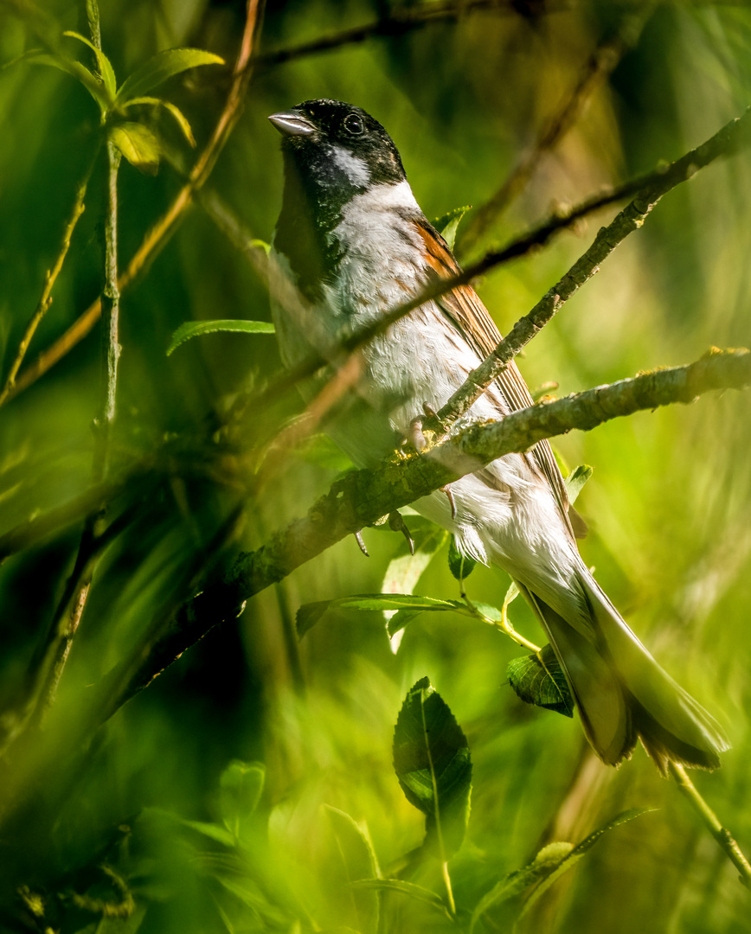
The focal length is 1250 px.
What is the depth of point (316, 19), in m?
0.273
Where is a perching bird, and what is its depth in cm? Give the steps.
Pixel: (427, 361)
Endpoints: (273, 114), (666, 768)
Apparent size = √((666 - 273)² + (768 - 114)²) = 763 px
Real size ≈ 14.3 cm
Distance from the camera = focal length · real size / apparent size = 1250 · 14.3 / 763 = 23.4 cm
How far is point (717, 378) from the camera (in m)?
0.156
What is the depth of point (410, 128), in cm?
29.0
